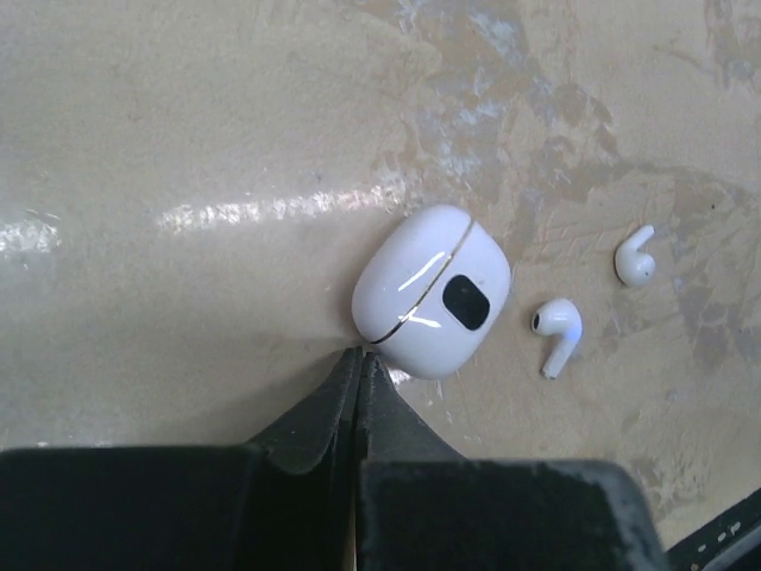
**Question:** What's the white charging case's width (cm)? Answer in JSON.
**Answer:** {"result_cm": 4.3}

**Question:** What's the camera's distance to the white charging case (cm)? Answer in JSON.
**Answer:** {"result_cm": 13.8}

